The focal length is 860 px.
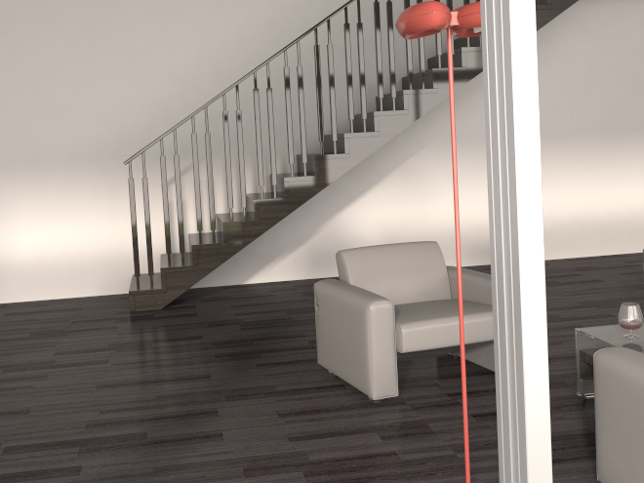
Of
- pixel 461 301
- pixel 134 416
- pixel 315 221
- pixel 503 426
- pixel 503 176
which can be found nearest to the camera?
pixel 503 176

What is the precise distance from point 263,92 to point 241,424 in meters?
4.71

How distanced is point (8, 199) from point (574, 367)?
5420 millimetres

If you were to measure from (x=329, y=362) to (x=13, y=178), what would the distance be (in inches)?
173

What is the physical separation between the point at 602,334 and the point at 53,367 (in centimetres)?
338

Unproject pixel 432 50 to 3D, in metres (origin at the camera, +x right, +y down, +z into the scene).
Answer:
(1.11, -1.91, 8.59)

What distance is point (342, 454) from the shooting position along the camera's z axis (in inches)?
150

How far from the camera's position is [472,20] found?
2819 mm

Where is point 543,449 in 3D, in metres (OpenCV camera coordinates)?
(0.46, 0.43, 1.83)

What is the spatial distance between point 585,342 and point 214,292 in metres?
4.39

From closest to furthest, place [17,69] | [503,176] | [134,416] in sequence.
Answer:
[503,176], [134,416], [17,69]

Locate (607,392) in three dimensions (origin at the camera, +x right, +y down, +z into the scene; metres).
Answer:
(1.02, 0.54, 3.14)

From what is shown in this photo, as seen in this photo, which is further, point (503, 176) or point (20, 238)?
point (20, 238)

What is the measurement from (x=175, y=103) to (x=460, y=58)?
8.88ft

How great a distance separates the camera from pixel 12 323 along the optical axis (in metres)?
7.10

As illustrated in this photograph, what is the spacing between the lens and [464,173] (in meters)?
8.78

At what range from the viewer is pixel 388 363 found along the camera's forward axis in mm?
4440

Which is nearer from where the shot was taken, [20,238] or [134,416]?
[134,416]

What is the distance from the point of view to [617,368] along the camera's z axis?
10.1ft

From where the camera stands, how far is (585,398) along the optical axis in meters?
4.38

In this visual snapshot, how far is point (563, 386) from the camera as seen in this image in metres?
4.61

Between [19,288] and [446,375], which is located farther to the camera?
[19,288]

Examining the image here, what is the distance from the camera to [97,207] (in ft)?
26.8
